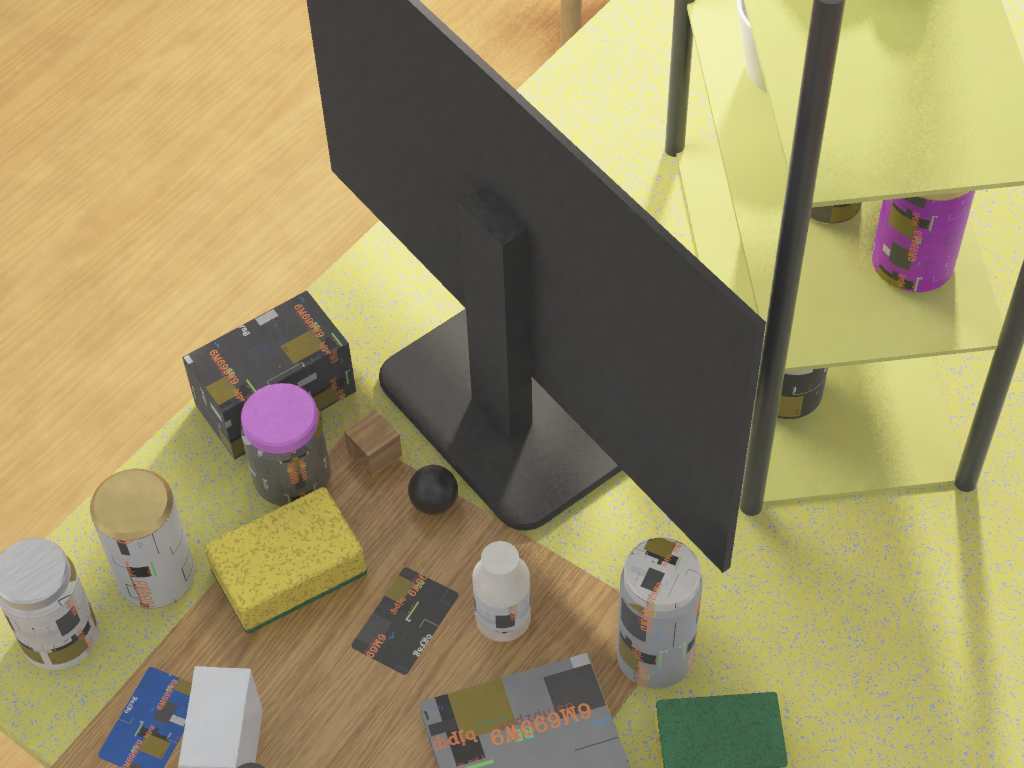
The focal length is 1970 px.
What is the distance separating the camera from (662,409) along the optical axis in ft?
4.87

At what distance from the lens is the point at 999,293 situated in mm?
1810

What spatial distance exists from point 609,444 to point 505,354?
0.369 ft

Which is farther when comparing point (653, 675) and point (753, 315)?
point (653, 675)

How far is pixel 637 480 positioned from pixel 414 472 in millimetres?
216

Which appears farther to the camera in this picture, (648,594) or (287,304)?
(287,304)

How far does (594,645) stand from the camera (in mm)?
1615

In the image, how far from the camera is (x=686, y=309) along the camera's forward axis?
53.48 inches

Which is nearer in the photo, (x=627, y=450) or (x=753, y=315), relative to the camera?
(x=753, y=315)

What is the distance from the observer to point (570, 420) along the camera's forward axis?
1727mm

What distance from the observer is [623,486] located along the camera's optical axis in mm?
1702

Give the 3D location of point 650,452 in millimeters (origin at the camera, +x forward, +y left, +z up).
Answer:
(1548, -109, -54)

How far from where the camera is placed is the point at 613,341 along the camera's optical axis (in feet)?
4.89

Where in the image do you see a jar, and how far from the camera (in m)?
(46, 604), 1.528 m

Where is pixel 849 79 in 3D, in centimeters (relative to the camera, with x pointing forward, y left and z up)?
(141.8, -24.3, 21.9)

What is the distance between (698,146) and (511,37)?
1.16 metres

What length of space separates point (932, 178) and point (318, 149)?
1.65m

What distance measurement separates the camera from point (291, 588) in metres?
1.61

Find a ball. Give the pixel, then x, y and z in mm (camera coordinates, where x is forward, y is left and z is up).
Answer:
[433, 489], at (1655, 66, -88)
